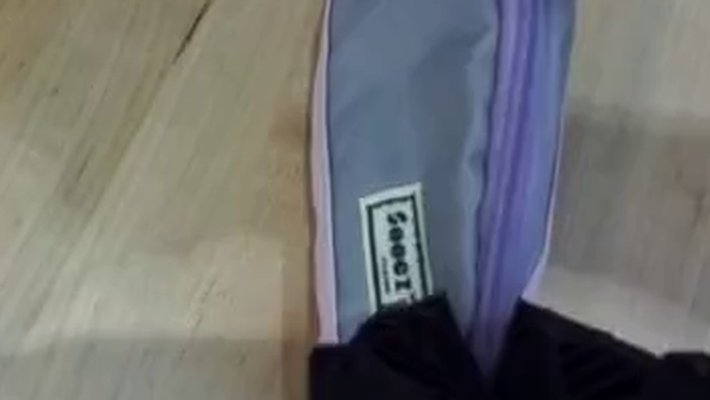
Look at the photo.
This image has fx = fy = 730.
Query: How far back from the lens is the point at <666, 328> (millimetres)? Format: JSON
Result: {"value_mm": 286}
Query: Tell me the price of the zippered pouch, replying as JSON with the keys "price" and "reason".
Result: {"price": null, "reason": "The price can't be told from the photo."}
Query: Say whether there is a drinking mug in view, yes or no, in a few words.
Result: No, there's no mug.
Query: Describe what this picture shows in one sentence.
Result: A gray zippered pouch with a purple zipper, pink edging and a small white label lies on a light wooden surface, with the dark gripper fingers at the bottom edge.
